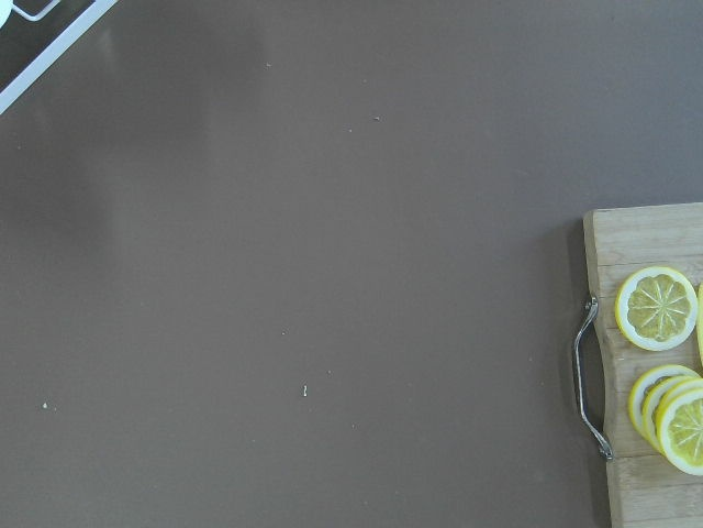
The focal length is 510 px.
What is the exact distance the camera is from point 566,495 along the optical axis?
36.9cm

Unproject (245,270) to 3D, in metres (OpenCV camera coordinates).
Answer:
(-0.078, 0.002, 0.376)

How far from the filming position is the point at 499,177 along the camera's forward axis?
15.07 inches

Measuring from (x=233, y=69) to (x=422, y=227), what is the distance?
0.607 feet

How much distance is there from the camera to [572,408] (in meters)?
0.373

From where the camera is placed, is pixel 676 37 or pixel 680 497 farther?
pixel 676 37

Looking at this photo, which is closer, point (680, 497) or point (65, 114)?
point (680, 497)

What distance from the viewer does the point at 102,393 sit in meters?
0.370

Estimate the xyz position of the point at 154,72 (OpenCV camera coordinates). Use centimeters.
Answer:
(-14.9, -14.7, 38.4)

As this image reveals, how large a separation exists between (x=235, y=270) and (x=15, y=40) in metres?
0.233

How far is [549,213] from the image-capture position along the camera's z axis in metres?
0.381

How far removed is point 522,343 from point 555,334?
0.083 ft

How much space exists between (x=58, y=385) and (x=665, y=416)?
42.2 centimetres

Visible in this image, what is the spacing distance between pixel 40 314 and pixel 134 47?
0.689 ft

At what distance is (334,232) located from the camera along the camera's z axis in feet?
1.243

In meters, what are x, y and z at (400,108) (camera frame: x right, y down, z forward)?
(0.036, -0.119, 0.385)

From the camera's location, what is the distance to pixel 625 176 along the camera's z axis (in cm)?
38.4

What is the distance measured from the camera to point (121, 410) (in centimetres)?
36.9

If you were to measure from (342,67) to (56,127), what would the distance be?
0.716 ft

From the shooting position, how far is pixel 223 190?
0.380 metres
